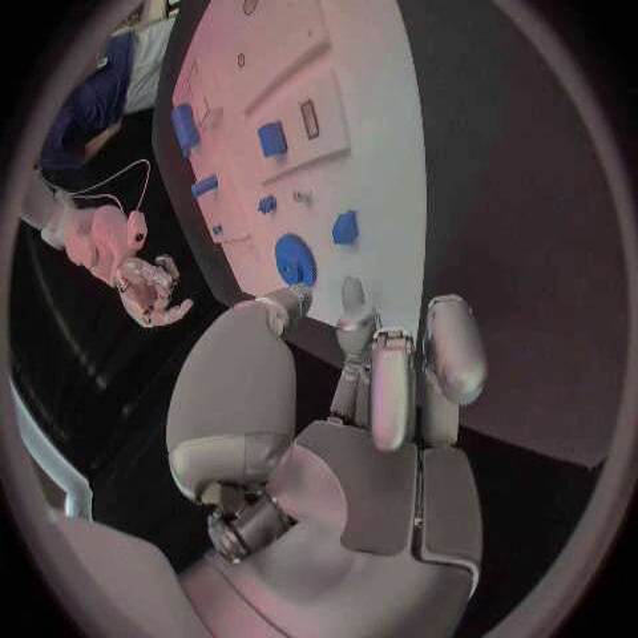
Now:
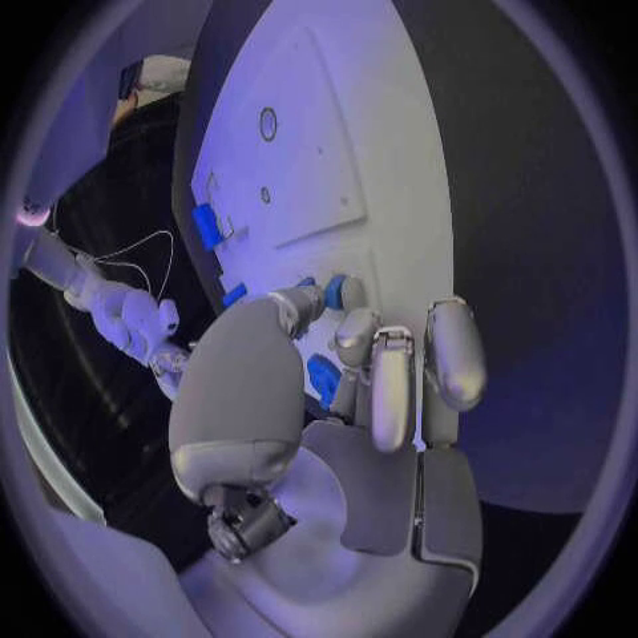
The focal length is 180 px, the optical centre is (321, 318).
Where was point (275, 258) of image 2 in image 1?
[246, 125]
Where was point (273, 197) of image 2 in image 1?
[249, 59]
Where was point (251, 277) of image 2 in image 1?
[224, 165]
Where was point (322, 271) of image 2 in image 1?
[289, 110]
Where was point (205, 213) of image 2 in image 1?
[183, 112]
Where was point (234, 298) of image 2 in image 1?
[203, 189]
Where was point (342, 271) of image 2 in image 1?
[308, 100]
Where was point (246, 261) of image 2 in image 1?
[219, 147]
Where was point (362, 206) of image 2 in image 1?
[326, 34]
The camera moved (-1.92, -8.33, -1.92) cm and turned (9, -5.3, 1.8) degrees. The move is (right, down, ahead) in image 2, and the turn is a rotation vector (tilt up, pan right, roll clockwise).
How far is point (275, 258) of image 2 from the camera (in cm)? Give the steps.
Same point in image 1: (246, 125)
Lens distortion: too large to triangulate
Depth by eye ≈ 18.7 cm
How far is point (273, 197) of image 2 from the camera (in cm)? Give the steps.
Same point in image 1: (249, 59)
Lens distortion: too large to triangulate
Depth by eye ≈ 13.8 cm
